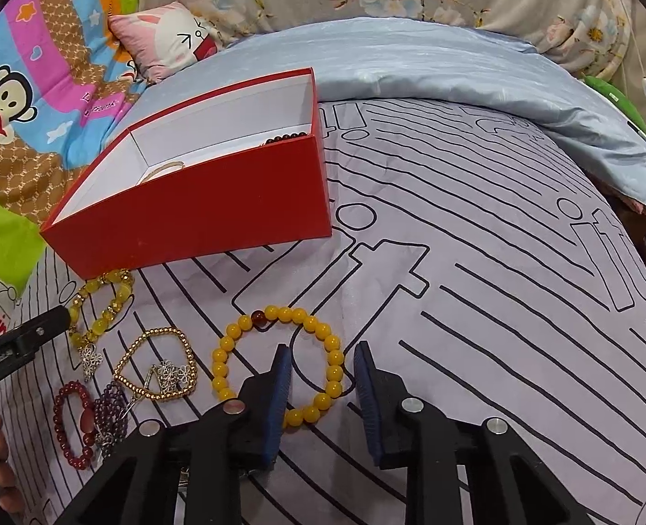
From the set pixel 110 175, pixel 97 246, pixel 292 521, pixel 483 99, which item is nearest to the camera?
pixel 292 521

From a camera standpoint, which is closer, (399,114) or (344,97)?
(399,114)

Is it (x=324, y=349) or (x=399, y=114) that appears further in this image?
(x=399, y=114)

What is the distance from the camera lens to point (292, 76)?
0.239 meters

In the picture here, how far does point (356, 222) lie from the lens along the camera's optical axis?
174mm

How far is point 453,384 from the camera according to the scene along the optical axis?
0.106m

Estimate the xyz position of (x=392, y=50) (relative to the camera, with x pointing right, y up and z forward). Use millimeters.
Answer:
(128, 402, 412)

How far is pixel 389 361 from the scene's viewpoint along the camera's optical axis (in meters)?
0.119

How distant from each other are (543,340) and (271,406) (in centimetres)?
13.1

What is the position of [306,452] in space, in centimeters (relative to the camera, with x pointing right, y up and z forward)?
(-0.7, -7.9, 9.9)

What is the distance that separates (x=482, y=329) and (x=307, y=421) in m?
0.092

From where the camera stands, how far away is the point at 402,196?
0.604ft

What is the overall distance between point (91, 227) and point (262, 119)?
0.670 ft

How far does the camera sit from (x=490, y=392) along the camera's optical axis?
10.0 centimetres

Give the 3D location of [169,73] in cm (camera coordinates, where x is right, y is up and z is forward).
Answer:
(-48.1, 61.1, 65.5)

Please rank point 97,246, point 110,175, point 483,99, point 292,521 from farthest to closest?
point 483,99, point 110,175, point 97,246, point 292,521

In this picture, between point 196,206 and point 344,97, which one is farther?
point 344,97

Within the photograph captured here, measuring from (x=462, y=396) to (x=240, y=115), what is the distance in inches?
12.24

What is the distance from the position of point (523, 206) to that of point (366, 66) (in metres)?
0.289

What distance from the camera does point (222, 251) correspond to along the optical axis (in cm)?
17.4

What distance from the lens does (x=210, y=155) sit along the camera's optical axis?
27.3 cm

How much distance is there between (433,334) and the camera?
12.3cm

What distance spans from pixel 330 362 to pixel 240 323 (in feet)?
0.165
